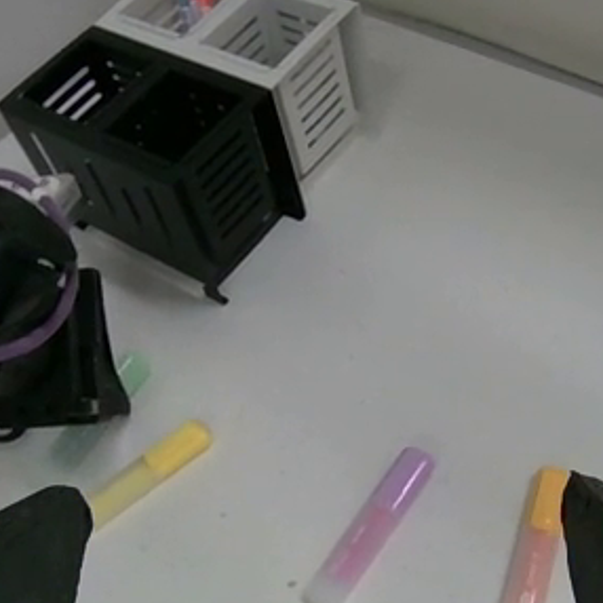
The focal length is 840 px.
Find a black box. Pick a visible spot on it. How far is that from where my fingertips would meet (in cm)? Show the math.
Where the fingertips would meet: pixel (322, 499), depth ~ 14.9 cm
Black box: pixel (167, 121), depth ~ 62.6 cm
Ahead = object depth - fingertip depth = 62.6 - 14.9 = 47.7 cm
Right of the fingertips ~ -13.4 cm
Down from the fingertips ~ -22.3 cm
Total distance = sqrt(ahead**2 + right**2 + down**2) = sqrt(47.7**2 + (-13.4)**2 + (-22.3)**2) = 54.3 cm
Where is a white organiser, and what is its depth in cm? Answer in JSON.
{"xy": [270, 36], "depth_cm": 67.5}
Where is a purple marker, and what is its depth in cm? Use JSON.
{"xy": [363, 538], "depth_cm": 52.6}
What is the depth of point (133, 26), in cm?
65.1
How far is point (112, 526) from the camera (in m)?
0.564
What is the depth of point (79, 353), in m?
0.513
